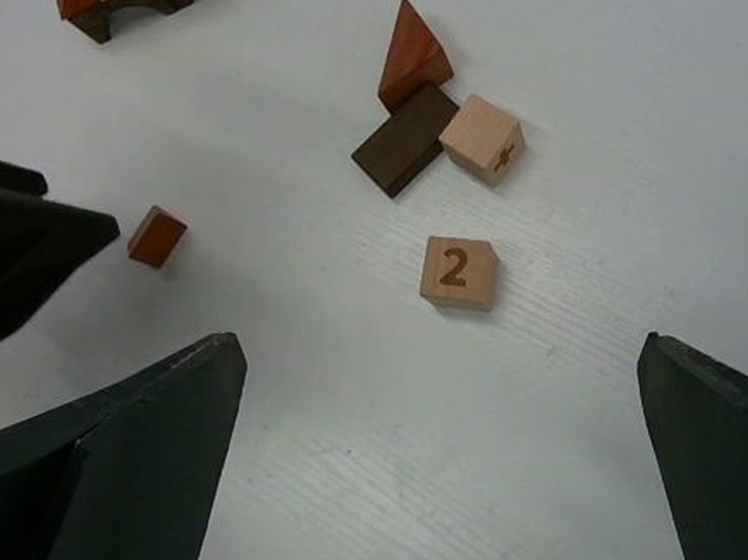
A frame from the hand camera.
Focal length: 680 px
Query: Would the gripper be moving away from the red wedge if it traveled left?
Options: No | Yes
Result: No
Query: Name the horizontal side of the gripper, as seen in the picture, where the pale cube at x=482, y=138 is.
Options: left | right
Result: right
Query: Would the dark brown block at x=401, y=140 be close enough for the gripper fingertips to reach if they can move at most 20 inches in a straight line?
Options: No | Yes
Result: Yes
